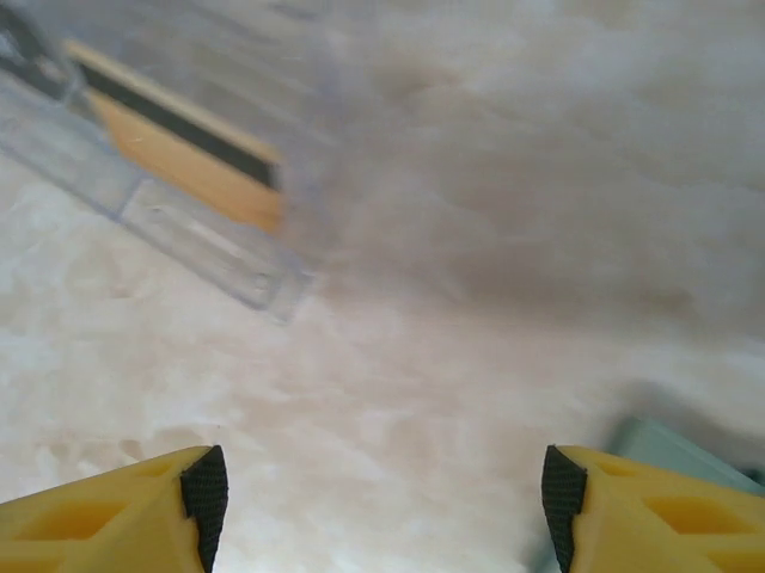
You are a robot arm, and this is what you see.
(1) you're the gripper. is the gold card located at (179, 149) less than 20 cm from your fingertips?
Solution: Yes.
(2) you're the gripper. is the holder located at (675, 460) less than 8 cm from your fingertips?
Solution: No.
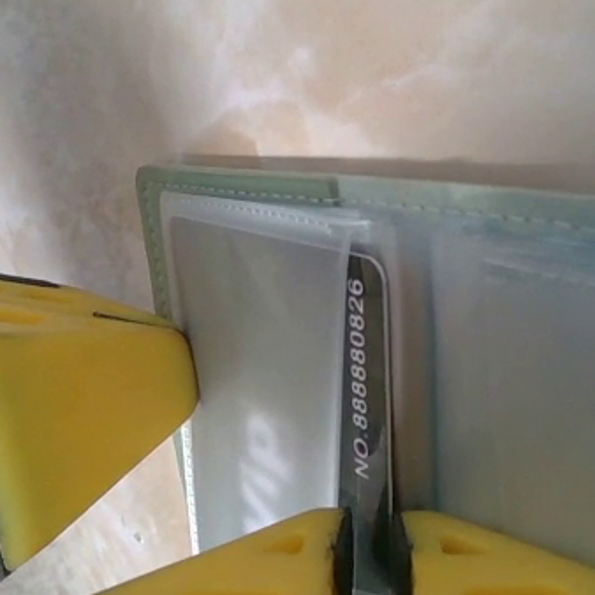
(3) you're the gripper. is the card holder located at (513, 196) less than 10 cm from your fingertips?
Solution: Yes.
